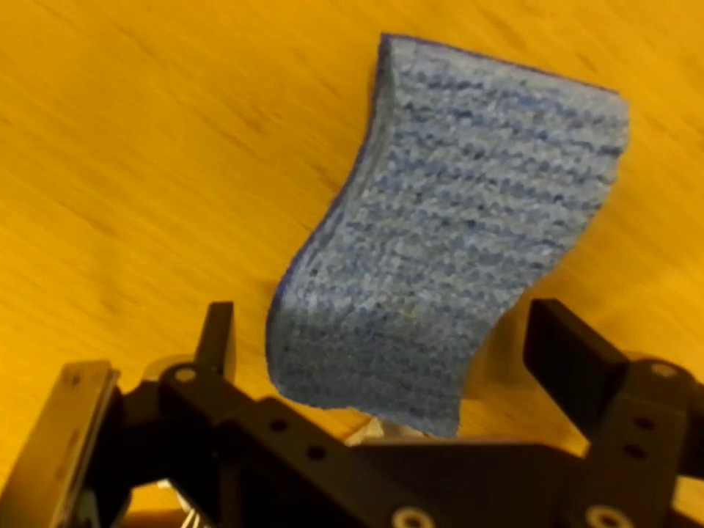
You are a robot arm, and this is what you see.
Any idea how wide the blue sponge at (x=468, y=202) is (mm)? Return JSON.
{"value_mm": 58}

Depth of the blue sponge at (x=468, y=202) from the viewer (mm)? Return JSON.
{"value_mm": 137}

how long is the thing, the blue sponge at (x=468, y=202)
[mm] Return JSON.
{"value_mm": 105}

